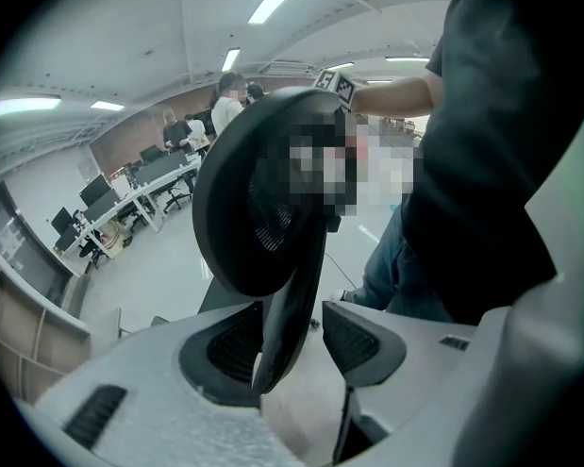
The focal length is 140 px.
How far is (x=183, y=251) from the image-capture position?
5.132 ft

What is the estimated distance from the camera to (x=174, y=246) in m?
1.633

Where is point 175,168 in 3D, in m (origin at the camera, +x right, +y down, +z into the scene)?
(-1.655, -0.930, 1.594)

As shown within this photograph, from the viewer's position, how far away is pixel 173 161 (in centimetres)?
151.9

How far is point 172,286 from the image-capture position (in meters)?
1.226

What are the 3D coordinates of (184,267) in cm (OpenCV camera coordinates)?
(-123.7, 39.4, 139.2)

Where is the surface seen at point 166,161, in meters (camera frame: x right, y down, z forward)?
(-1.735, -0.993, 1.463)

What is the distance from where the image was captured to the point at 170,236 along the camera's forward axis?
1.787 meters

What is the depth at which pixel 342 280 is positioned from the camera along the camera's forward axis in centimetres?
117.3

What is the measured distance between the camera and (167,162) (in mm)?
1478

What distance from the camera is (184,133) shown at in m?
1.778

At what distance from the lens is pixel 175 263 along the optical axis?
56.50 inches

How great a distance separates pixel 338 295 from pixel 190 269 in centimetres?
153.4
